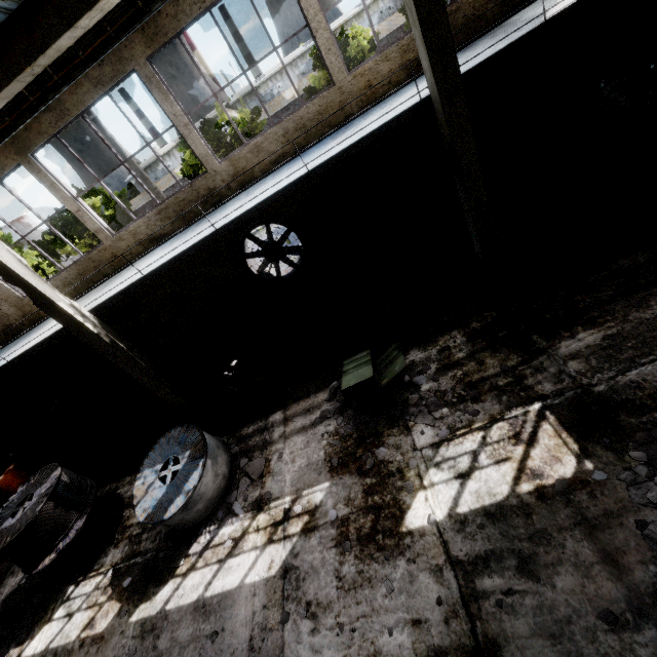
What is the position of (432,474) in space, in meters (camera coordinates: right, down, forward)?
(1.73, 2.44, 5.47)

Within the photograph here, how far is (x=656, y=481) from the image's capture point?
13.4 feet

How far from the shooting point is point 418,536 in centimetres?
495

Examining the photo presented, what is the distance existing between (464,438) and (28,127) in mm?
12432

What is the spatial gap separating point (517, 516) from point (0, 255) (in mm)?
11033

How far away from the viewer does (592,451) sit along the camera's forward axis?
4.62 m

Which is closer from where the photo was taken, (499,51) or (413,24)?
(413,24)

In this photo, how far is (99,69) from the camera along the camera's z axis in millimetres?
7793

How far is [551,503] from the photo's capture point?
444cm

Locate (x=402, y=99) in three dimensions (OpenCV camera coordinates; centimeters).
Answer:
(172, -531, 760)

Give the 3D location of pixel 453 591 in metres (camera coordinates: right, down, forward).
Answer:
(1.64, 3.46, 4.31)

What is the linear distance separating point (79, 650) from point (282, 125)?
1256 cm

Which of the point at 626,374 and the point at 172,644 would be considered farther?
the point at 172,644

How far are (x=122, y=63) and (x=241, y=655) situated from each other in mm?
12127

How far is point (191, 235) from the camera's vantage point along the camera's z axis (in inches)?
350

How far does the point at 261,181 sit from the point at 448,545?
9.49m

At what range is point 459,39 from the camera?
8109mm

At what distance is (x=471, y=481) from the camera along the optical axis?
5.11 m

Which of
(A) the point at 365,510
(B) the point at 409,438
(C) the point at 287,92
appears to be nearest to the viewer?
(A) the point at 365,510

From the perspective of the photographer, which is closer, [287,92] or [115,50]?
[115,50]

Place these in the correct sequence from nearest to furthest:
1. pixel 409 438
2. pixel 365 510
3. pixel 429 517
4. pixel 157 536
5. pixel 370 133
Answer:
pixel 429 517
pixel 365 510
pixel 409 438
pixel 370 133
pixel 157 536

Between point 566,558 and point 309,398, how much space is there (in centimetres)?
549

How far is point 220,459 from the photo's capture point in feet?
24.3
